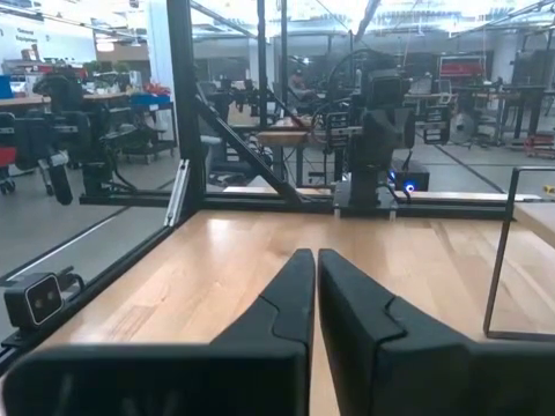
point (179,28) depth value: 70 cm
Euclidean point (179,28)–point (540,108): 468 cm
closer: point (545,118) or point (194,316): Point (194,316)
